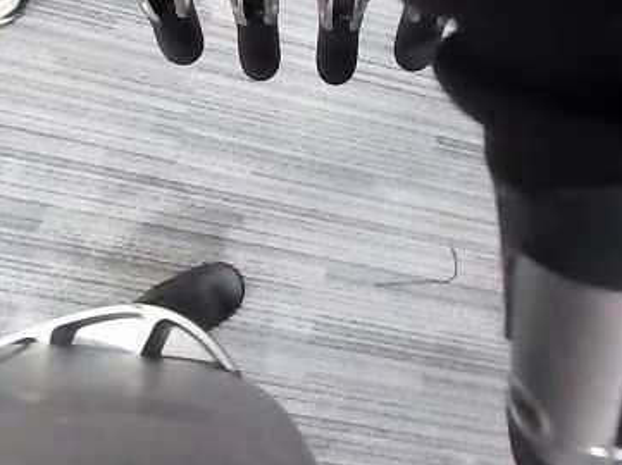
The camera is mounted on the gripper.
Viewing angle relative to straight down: 12 deg
